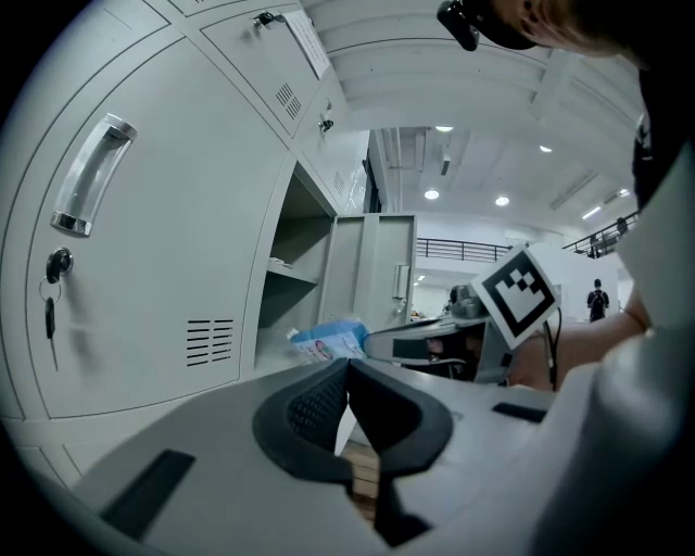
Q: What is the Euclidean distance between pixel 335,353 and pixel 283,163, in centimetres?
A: Going straight from pixel 335,353 to pixel 283,163 covers 33.3 cm.
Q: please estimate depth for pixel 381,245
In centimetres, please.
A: The estimated depth of pixel 381,245 from the camera is 46.2 cm.
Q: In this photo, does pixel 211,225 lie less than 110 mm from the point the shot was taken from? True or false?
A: False.
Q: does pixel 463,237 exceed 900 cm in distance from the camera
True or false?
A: False.
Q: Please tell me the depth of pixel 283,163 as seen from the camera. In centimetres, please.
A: Pixel 283,163 sits 25.9 cm from the camera.
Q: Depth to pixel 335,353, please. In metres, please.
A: The estimated depth of pixel 335,353 from the camera is 0.199 m.
